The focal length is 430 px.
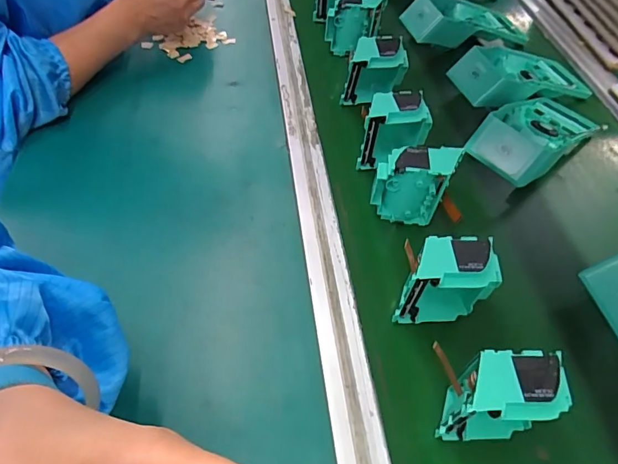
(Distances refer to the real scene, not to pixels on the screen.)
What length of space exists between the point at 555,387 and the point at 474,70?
408mm

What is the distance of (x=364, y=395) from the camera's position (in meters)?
0.332

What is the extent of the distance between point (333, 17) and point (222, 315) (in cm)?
43.5

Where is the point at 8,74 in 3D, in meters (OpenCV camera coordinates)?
(-0.318, -0.167, 0.451)

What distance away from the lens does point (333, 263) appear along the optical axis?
1.320ft

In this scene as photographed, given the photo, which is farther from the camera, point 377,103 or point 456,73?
point 456,73

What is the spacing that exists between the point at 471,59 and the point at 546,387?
17.01 inches

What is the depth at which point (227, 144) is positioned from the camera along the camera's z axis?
510 mm

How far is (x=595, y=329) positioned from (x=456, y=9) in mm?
519

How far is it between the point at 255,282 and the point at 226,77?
315 millimetres

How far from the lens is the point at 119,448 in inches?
5.71

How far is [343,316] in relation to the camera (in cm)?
37.0

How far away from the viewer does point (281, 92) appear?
1.816 feet

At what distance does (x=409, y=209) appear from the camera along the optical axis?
434 millimetres

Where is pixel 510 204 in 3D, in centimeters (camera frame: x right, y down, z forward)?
(22.3, -3.0, 48.0)

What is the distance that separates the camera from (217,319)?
0.380m

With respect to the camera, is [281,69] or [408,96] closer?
[408,96]

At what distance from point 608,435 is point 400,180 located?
0.257m

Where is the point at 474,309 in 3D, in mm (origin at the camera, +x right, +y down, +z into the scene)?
(148, 70, 389)

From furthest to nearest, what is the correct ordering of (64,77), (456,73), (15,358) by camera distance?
(456,73) > (64,77) > (15,358)

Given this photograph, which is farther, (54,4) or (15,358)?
(54,4)

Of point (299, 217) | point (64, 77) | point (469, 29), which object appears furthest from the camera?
point (469, 29)

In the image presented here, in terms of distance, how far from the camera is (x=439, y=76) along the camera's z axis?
63.3 cm
